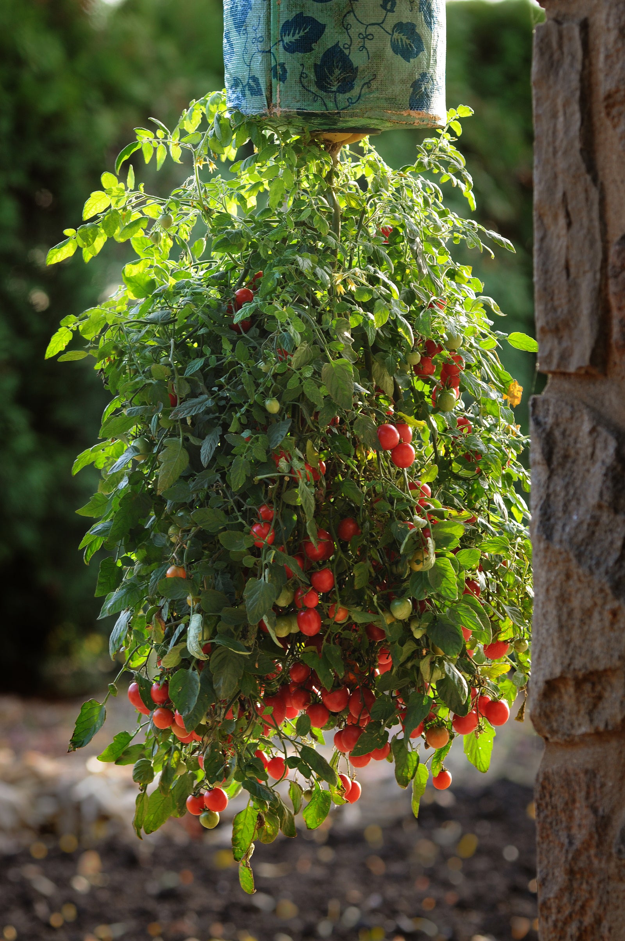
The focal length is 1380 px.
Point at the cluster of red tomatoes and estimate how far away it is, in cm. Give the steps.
Pixel: (445, 374)
Edge pixels: (430, 340), (450, 410)
Size in the image = sqrt((450 - 430)**2 + (410 - 340)**2) = 73 px
Physical size ~ 8.0 cm
Distance from the camera = focal length * physical size / size in the image = 1380 * 8.0 / 73 = 151.2 cm
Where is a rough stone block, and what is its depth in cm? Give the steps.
Pixel: (566, 205)
Edge pixels: (558, 22), (572, 372)
Size in the image = sqrt((572 - 558)**2 + (372 - 22)**2) = 350 px
Physical size ~ 31.8 cm
Distance from the camera = focal length * physical size / size in the image = 1380 * 31.8 / 350 = 125.4 cm
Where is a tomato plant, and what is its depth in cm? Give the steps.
Pixel: (297, 472)
Edge pixels: (252, 889), (286, 127)
Size in the image = sqrt((286 - 252)**2 + (889 - 127)**2) = 763 px
Physical size ~ 81.2 cm
Distance from the camera = focal length * physical size / size in the image = 1380 * 81.2 / 763 = 146.9 cm
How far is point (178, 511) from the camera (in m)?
1.445
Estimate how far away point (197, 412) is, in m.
1.413
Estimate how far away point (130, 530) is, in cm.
148.7
